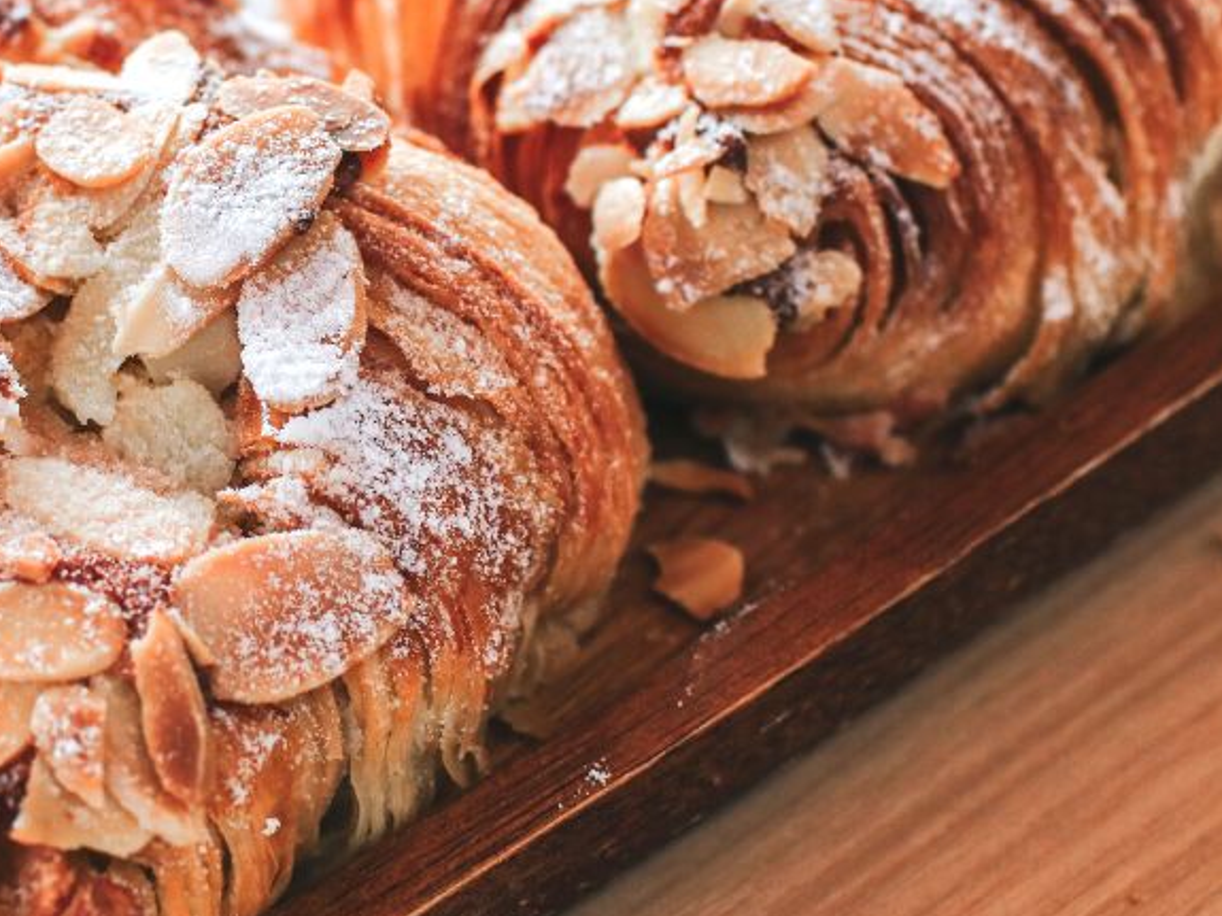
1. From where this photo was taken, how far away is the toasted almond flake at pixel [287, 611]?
302 mm
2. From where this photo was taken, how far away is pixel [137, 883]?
293 mm
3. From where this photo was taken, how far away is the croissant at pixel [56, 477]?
312 mm
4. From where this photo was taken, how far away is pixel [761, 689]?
336 mm
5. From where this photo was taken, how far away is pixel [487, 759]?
328 mm
